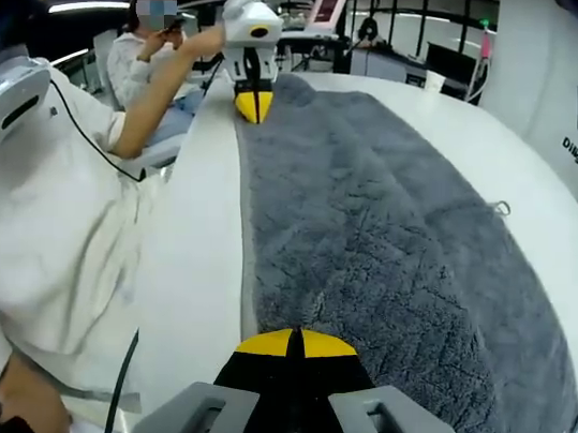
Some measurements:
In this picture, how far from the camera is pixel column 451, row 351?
0.094 m.

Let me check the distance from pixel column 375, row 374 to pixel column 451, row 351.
0.053 m.

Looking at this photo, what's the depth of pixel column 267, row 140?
0.263 m.

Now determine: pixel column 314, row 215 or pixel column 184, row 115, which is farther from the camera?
Pixel column 184, row 115.

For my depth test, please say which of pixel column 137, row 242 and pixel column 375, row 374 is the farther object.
Pixel column 137, row 242.

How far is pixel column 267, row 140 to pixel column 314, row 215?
0.135 m.

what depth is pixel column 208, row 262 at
0.151 m.

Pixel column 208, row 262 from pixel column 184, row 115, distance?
0.765 m.

